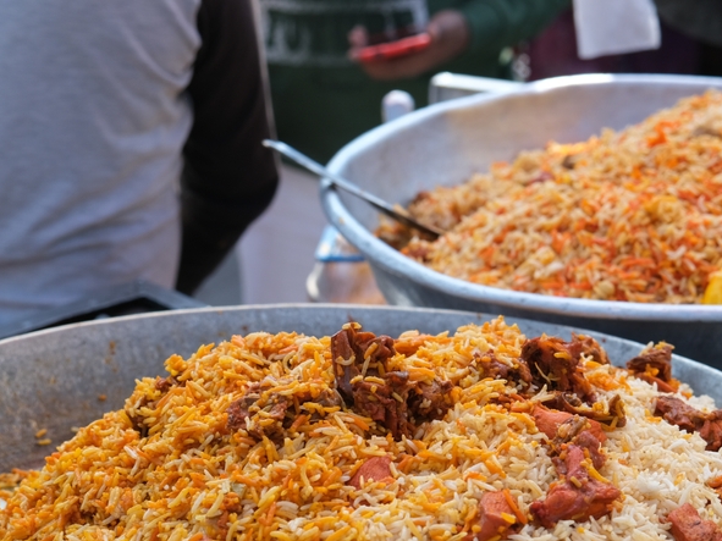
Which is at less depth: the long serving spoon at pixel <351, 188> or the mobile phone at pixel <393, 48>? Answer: The long serving spoon
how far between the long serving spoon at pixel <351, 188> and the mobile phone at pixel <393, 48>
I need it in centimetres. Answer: About 69.5 centimetres
